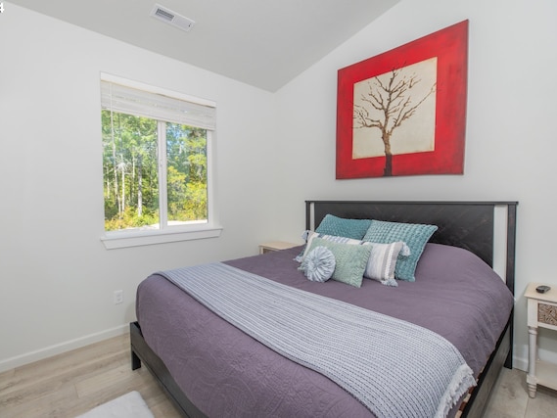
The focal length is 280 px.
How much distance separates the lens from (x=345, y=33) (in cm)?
269

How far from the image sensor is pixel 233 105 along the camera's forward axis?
3.12 m

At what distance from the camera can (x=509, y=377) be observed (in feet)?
6.21

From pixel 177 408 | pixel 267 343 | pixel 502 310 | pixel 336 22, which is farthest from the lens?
pixel 336 22

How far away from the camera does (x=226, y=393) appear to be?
970mm

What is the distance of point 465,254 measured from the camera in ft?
6.21

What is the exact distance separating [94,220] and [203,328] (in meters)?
1.59

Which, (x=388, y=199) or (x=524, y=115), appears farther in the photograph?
(x=388, y=199)

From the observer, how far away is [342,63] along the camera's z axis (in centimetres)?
282

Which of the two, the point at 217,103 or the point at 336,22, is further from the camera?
the point at 217,103

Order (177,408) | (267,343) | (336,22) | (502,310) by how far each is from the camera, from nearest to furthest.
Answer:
1. (267,343)
2. (177,408)
3. (502,310)
4. (336,22)

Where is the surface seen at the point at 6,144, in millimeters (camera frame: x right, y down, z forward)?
(-1821, -432, 1834)

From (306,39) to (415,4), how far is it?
92 cm

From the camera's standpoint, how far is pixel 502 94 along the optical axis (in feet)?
6.42

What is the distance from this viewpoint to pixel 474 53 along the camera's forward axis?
2053mm

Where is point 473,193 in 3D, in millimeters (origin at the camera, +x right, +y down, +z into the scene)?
(1441, -116, 2104)

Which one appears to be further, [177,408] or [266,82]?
[266,82]

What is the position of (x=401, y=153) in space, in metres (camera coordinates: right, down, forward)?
(1.04, -0.47, 2.40)

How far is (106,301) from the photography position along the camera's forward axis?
231cm

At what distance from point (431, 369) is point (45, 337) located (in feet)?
8.24

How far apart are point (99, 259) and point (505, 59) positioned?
3.36 metres

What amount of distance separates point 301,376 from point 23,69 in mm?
2557

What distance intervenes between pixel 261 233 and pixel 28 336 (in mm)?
2265
